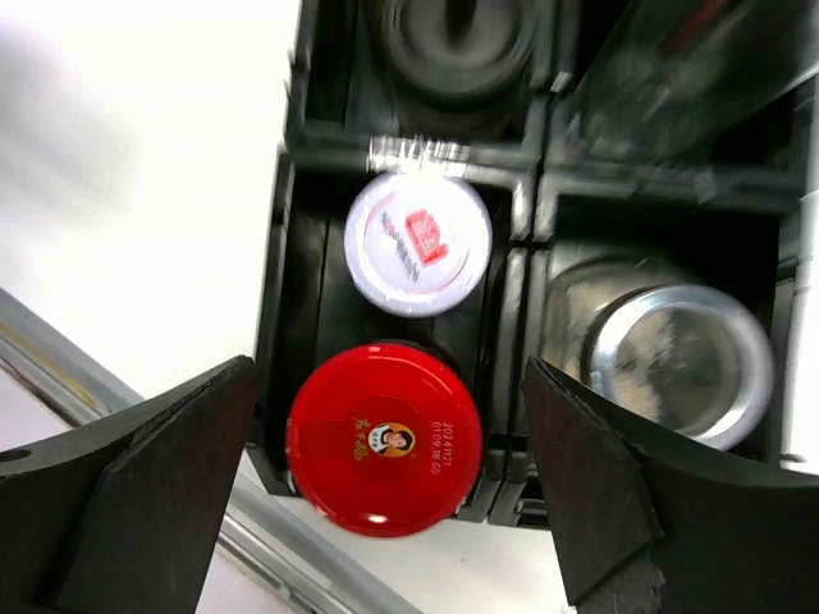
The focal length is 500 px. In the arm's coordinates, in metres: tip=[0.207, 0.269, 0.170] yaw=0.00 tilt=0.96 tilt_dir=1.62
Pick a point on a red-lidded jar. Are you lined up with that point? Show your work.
Red-lidded jar: pixel (385, 438)
Spot straight below the gripper: (394, 368)
Gap right in the picture ≈ -0.003 m
Gap up in the picture ≈ -0.023 m
Picture right, in the arm's axes = (cos(yaw), sin(yaw)) = (cos(0.00), sin(0.00)) = (1.000, 0.000)
Picture up, in the arm's axes = (-sin(yaw), cos(yaw)) = (0.000, 1.000)
Move = gap right × picture right + gap up × picture up = -0.003 × (1.000, 0.000) + (-0.023) × (0.000, 1.000) = (-0.003, -0.023) m
Goal = tip + move = (0.207, 0.269) + (-0.003, -0.023) = (0.204, 0.246) m
Length of the move = √((-0.003)² + (-0.023)²) = 0.023 m
Lined up (within 0.02 m)? 0.023 ≥ 0.02, so no
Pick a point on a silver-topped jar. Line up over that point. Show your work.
Silver-topped jar: pixel (678, 344)
Spot straight below the gripper: (394, 368)
Gap right in the picture ≈ 0.110 m
Gap up in the picture ≈ 0.009 m
Picture right, in the arm's axes = (cos(yaw), sin(yaw)) = (cos(0.00), sin(0.00)) = (1.000, 0.000)
Picture up, in the arm's axes = (-sin(yaw), cos(yaw)) = (0.000, 1.000)
Move = gap right × picture right + gap up × picture up = 0.110 × (1.000, 0.000) + 0.009 × (0.000, 1.000) = (0.110, 0.009) m
Goal = tip + move = (0.207, 0.269) + (0.110, 0.009) = (0.317, 0.278) m
Length of the move = √(0.110² + 0.009²) = 0.110 m
Lined up before the move (within 0.02 m)? 0.110 ≥ 0.02, so no
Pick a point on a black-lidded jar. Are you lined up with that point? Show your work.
Black-lidded jar: pixel (458, 39)
Spot straight below the gripper: (394, 368)
Gap right in the picture ≈ 0.022 m
Gap up in the picture ≈ 0.130 m
Picture right, in the arm's axes = (cos(yaw), sin(yaw)) = (cos(0.00), sin(0.00)) = (1.000, 0.000)
Picture up, in the arm's axes = (-sin(yaw), cos(yaw)) = (0.000, 1.000)
Move = gap right × picture right + gap up × picture up = 0.022 × (1.000, 0.000) + 0.130 × (0.000, 1.000) = (0.022, 0.130) m
Goal = tip + move = (0.207, 0.269) + (0.022, 0.130) = (0.229, 0.399) m
Length of the move = √(0.022² + 0.130²) = 0.132 m
Lined up (within 0.02 m)? 0.132 ≥ 0.02, so no
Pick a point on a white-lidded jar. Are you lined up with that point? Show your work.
White-lidded jar: pixel (419, 243)
Spot straight below the gripper: (394, 368)
Gap right in the picture ≈ 0.006 m
Gap up in the picture ≈ 0.050 m
Picture right, in the arm's axes = (cos(yaw), sin(yaw)) = (cos(0.00), sin(0.00)) = (1.000, 0.000)
Picture up, in the arm's axes = (-sin(yaw), cos(yaw)) = (0.000, 1.000)
Move = gap right × picture right + gap up × picture up = 0.006 × (1.000, 0.000) + 0.050 × (0.000, 1.000) = (0.006, 0.050) m
Goal = tip + move = (0.207, 0.269) + (0.006, 0.050) = (0.213, 0.319) m
Length of the move = √(0.006² + 0.050²) = 0.050 m
Lined up (within 0.02 m)? 0.050 ≥ 0.02, so no
